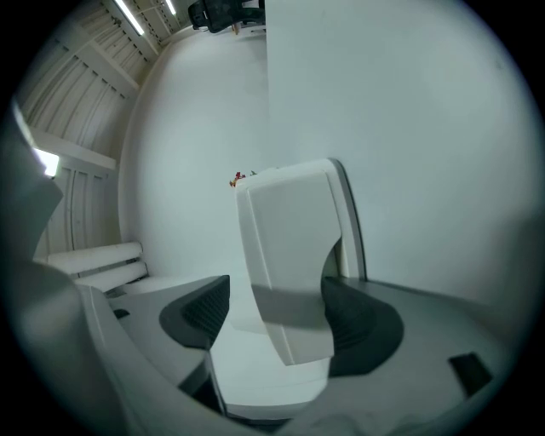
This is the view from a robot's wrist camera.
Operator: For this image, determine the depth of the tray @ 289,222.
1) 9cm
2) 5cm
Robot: 1) 9cm
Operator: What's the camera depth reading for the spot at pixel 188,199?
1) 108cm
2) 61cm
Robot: 1) 108cm
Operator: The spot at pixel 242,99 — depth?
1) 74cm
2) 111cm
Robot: 2) 111cm
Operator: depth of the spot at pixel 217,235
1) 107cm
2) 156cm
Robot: 1) 107cm
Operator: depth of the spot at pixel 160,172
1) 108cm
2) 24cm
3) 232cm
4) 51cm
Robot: 1) 108cm
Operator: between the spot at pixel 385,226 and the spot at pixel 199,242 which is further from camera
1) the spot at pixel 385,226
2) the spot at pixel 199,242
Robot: 2) the spot at pixel 199,242
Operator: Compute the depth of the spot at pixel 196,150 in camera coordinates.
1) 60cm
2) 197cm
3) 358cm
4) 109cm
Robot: 4) 109cm
